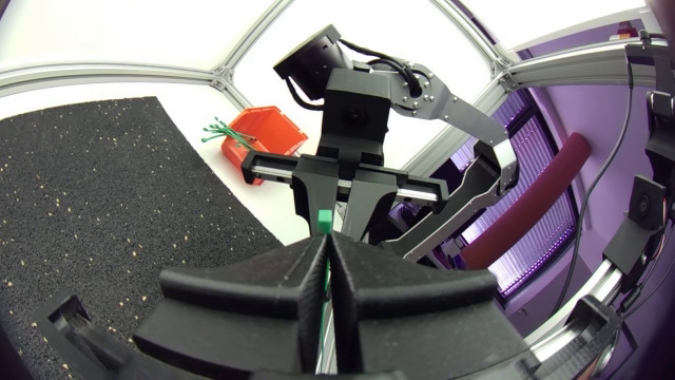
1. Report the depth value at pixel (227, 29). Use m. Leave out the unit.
0.626
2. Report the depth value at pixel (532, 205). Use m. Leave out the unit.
1.621
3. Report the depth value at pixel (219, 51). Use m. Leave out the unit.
0.693
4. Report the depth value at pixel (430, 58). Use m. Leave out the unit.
0.666
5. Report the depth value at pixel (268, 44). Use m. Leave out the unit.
0.745
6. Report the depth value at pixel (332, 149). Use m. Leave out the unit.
0.193
